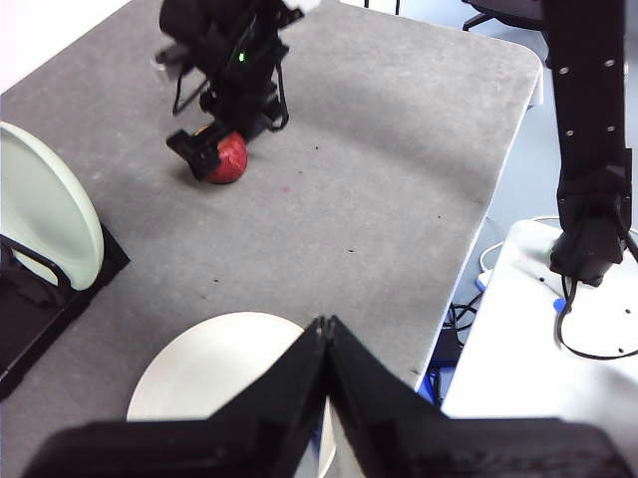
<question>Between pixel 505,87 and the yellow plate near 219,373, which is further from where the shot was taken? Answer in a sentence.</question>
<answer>Between the yellow plate near 219,373 and pixel 505,87, the object deeper in the scene is pixel 505,87.</answer>
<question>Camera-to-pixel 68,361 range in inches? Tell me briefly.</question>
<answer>The z-distance from the camera to pixel 68,361 is 19 inches.</answer>
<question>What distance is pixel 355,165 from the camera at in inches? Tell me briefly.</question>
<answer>The depth of pixel 355,165 is 25 inches.</answer>
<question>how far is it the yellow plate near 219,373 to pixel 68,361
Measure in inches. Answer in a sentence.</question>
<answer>Pixel 68,361 lies at a distance from the yellow plate near 219,373 of about 7 inches.</answer>
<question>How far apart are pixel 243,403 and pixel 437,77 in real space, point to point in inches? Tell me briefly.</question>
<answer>From pixel 243,403 to pixel 437,77 it is 29 inches.</answer>
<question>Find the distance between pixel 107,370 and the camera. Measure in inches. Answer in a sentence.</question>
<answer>From where the picture was taken, pixel 107,370 is about 19 inches away.</answer>
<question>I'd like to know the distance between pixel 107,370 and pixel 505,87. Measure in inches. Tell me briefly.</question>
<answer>Straight-line distance, pixel 107,370 to pixel 505,87: 27 inches.</answer>
